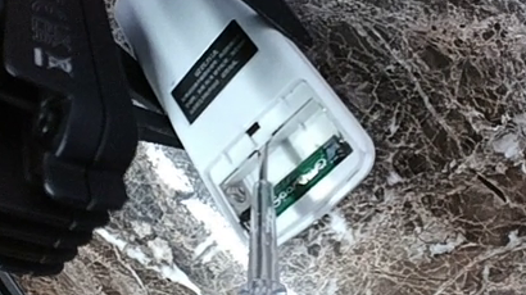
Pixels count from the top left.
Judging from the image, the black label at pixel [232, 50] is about 3.5 centimeters long.
